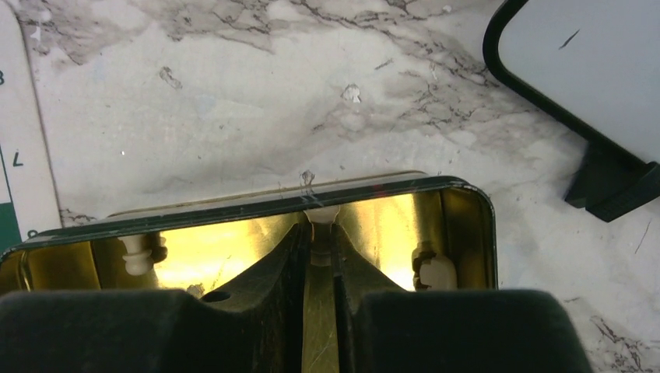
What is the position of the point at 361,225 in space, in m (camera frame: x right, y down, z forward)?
(0.014, 0.018, 0.164)

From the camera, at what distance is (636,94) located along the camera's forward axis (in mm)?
124

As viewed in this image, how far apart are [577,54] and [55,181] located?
0.229m

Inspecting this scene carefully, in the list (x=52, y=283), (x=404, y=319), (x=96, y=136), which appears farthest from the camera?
(x=96, y=136)

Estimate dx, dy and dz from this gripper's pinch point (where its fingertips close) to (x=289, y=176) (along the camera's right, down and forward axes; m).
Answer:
(-0.015, -0.025, 0.014)

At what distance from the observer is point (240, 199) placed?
16.2 centimetres

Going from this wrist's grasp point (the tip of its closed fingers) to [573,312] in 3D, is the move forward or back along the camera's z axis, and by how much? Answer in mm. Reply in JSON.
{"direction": "forward", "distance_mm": 28}

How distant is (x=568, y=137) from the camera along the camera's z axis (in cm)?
16.7

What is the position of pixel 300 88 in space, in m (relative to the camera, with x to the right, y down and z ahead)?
(-0.015, -0.047, 0.159)

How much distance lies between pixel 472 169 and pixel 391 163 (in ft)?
0.133

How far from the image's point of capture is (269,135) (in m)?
0.161

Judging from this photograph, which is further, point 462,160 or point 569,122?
point 462,160

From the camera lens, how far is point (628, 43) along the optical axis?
0.114 meters

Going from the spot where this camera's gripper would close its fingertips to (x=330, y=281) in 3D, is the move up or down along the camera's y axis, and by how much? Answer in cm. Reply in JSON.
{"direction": "down", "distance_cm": 2.7}

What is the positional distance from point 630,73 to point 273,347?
0.149m

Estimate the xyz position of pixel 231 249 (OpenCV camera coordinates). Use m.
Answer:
(-0.049, 0.030, 0.163)

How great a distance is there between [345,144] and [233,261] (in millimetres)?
78

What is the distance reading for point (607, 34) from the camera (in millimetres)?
115

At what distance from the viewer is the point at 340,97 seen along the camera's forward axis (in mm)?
160

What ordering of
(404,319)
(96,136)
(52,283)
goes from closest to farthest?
(404,319)
(52,283)
(96,136)

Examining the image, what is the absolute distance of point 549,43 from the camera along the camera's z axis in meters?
0.124

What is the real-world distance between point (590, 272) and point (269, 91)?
0.618 ft

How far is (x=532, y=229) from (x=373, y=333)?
170mm

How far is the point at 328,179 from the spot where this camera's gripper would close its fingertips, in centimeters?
2.8

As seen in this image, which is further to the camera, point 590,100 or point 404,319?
point 590,100

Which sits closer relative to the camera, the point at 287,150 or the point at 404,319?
the point at 404,319

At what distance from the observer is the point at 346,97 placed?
0.160m
